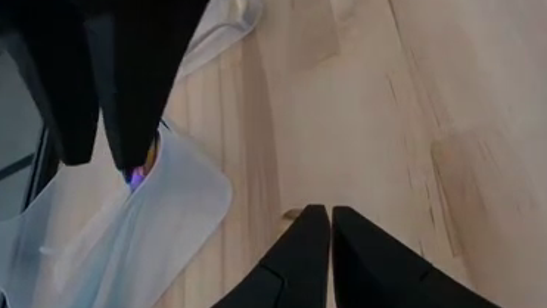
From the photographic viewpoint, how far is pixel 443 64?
0.32 metres

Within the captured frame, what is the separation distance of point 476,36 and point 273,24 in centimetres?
18.6

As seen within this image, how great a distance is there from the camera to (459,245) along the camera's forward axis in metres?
0.26

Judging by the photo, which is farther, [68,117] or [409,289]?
[68,117]

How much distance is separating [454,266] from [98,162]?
363mm

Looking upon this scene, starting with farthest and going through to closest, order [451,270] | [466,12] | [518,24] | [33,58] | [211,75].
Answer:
1. [211,75]
2. [466,12]
3. [518,24]
4. [451,270]
5. [33,58]

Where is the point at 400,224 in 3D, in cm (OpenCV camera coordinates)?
(7.6, 4.2, 28.4)

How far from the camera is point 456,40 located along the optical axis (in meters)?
0.32

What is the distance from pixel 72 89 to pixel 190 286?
199 millimetres

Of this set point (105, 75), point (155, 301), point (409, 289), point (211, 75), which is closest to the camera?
point (409, 289)

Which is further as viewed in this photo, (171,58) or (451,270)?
(451,270)

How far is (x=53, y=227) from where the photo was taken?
0.48m

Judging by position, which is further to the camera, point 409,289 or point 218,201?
point 218,201

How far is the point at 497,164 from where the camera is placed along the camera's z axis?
10.50 inches

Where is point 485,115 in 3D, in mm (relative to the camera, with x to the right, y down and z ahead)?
(129, -23, 283)

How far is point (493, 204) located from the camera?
259mm

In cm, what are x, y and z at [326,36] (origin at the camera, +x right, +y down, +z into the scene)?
(4.4, -9.6, 38.8)

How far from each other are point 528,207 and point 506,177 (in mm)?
21

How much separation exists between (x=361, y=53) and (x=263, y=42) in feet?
0.35

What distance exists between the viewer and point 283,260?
3.03 inches

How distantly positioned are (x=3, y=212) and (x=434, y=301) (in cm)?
258.1

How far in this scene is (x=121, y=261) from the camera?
0.40m

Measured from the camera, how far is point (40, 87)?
0.620ft
